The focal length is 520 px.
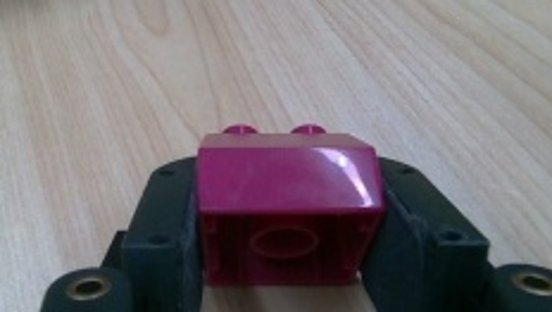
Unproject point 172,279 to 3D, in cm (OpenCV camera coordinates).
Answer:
(-1.4, 1.7, 6.8)

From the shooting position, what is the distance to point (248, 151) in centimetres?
8.5

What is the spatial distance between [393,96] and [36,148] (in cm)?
9.5

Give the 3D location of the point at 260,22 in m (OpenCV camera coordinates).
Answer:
(-0.005, -0.041, 0.158)

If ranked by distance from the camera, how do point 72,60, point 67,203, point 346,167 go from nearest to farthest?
point 346,167, point 67,203, point 72,60

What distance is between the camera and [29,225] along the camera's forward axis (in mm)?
115

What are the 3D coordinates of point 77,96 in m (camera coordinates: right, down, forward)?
(-0.054, -0.016, 0.137)

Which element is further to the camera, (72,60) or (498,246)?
(72,60)

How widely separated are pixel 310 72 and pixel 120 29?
0.193 feet

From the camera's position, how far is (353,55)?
0.152 m

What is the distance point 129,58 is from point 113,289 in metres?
0.096

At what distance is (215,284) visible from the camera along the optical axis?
0.092 metres

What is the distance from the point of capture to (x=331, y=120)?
5.44 inches

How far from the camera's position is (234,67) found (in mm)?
147

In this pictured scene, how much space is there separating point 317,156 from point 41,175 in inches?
2.93

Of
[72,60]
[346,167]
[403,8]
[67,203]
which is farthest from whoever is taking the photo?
[403,8]

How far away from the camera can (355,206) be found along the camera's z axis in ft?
0.264

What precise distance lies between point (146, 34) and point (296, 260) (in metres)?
0.092

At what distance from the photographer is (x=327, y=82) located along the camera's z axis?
146mm

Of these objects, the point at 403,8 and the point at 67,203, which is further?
the point at 403,8

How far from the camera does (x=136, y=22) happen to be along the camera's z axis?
15.6 cm

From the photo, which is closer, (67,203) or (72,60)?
(67,203)
